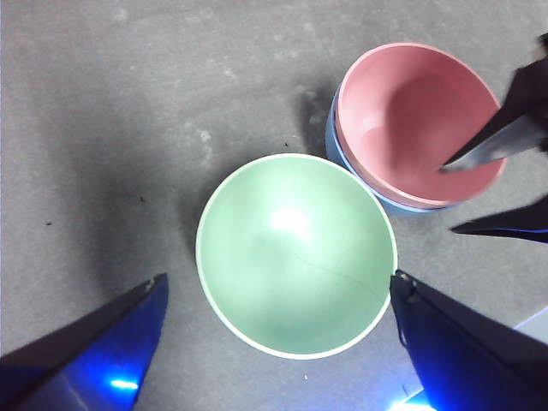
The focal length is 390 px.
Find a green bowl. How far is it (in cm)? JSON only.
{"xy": [297, 256], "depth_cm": 35.2}
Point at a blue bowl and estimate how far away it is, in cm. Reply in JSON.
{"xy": [334, 149], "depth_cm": 33.6}
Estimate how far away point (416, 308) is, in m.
0.094
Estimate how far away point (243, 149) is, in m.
0.383
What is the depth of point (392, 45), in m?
0.333
